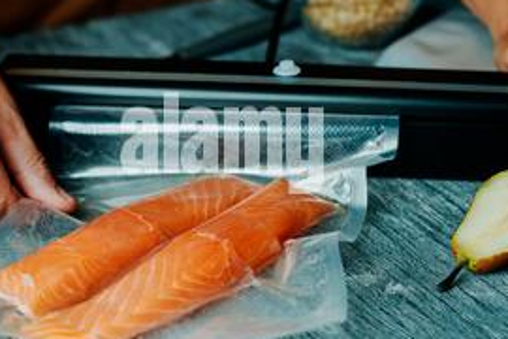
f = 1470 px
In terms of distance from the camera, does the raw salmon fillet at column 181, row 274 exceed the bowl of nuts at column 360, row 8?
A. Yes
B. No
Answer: B.
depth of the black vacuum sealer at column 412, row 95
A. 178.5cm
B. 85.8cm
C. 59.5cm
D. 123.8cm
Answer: B.
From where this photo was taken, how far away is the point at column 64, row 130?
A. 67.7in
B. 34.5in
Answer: B.
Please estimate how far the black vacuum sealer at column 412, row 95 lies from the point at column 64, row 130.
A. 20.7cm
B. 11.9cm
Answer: A.
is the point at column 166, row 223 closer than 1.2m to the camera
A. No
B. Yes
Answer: B.
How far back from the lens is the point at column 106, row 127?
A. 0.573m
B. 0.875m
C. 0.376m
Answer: B.
